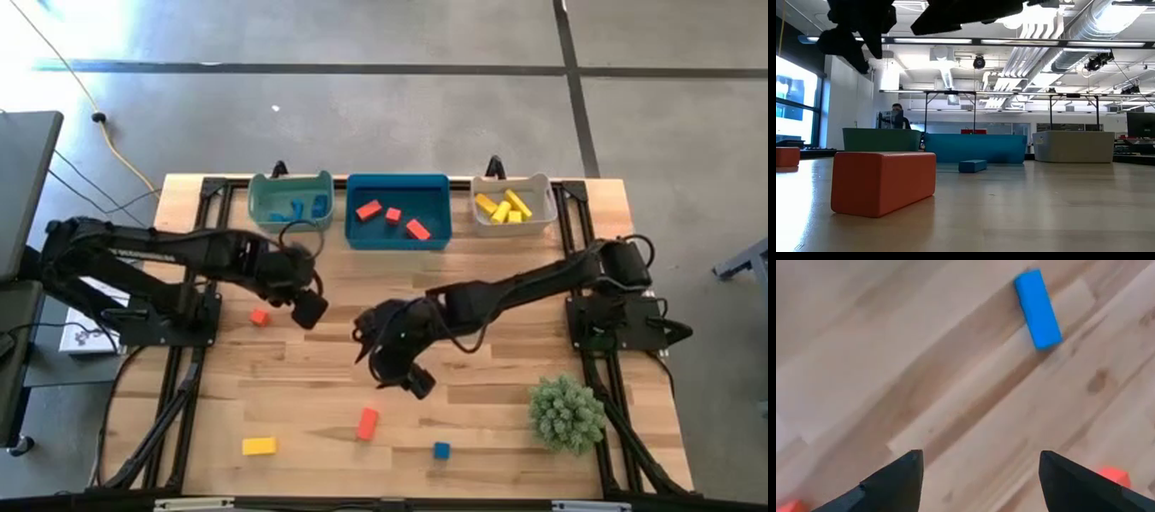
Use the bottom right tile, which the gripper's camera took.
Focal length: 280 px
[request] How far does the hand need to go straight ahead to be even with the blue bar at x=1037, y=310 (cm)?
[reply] About 20.2 cm.
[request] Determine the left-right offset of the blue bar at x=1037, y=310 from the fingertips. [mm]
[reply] Approximately 67 mm right.
